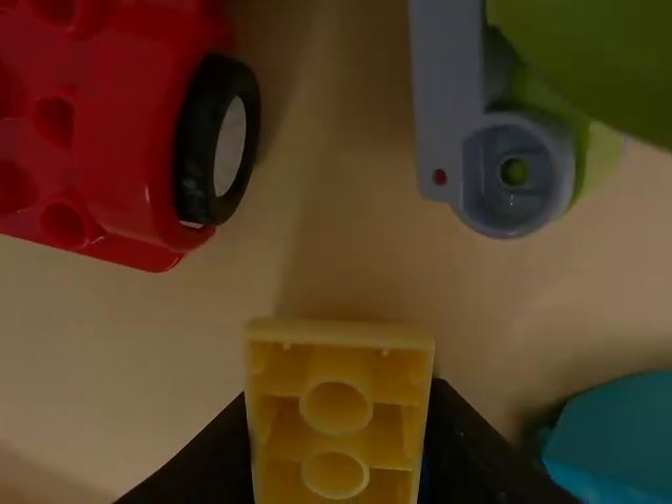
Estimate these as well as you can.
<question>How far am I from the yellow block @ (338, 415), measured at the fingertips? In meters, please. Format: JSON</question>
<answer>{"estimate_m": 0.020}</answer>
<question>With respect to the gripper, is the red wheeled block @ (116, 137) located on the left or on the right? Format: JSON</question>
<answer>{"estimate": "left"}</answer>
<question>distance left right from fingers to the teal block @ (614, 436)? In meters, please. Format: JSON Count right as positive.</question>
<answer>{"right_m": 0.053}</answer>
